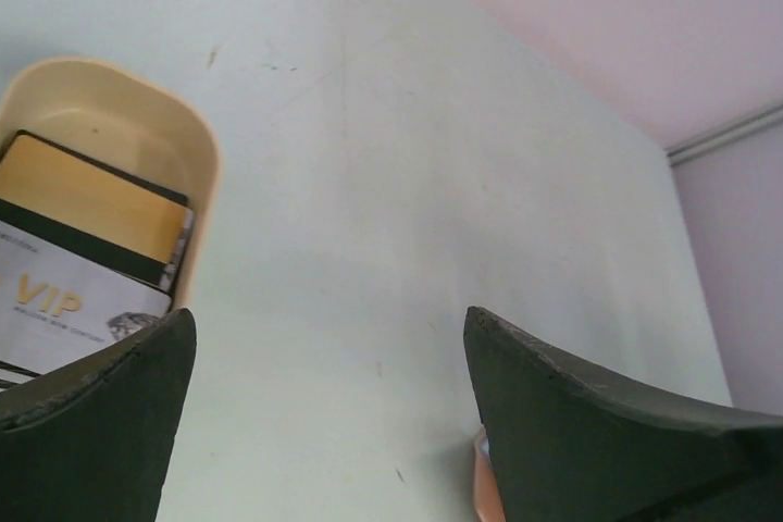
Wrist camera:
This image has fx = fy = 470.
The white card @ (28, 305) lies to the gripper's left.
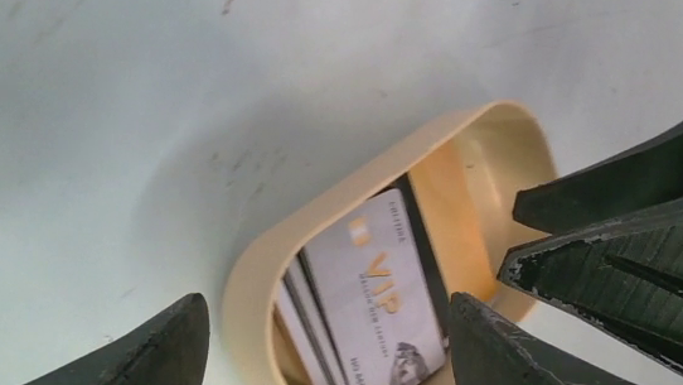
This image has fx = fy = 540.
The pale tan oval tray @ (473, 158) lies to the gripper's right.
